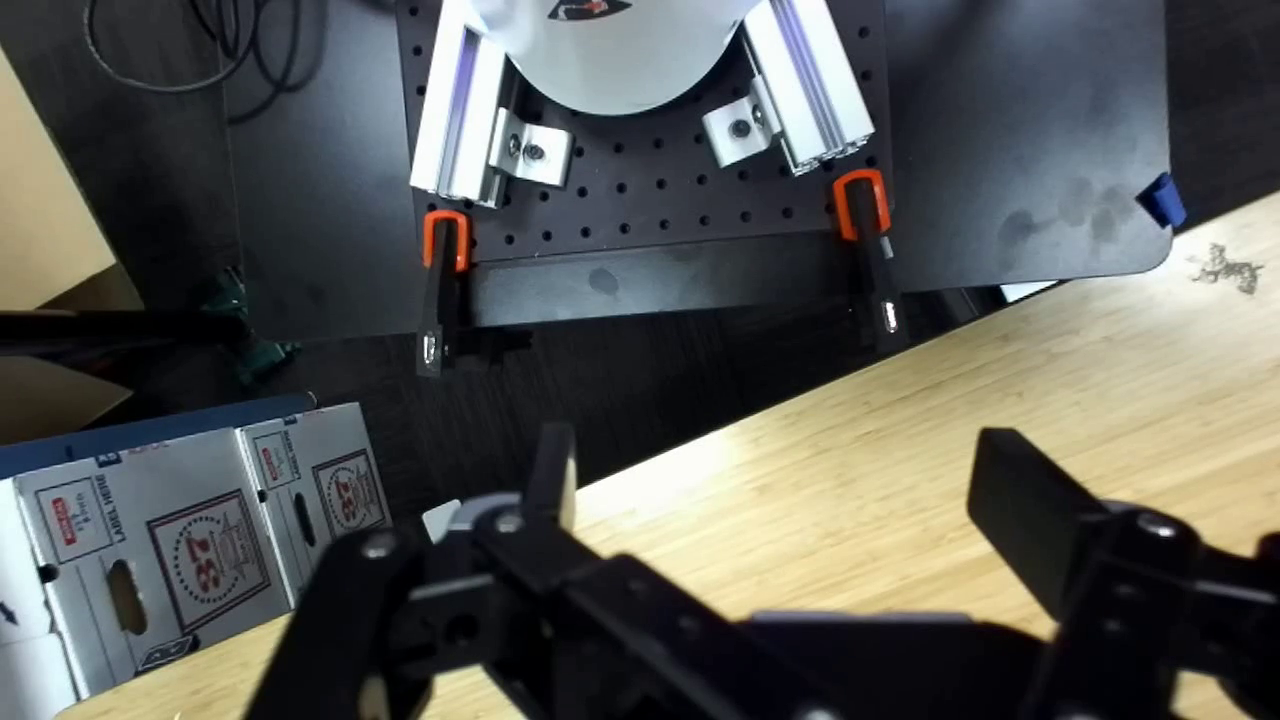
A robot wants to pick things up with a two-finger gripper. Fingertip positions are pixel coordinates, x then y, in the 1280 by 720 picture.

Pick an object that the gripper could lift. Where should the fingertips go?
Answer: [[1116, 217], [1182, 193]]

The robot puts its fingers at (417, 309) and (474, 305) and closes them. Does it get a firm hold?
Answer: Yes

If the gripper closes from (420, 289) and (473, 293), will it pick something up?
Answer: Yes

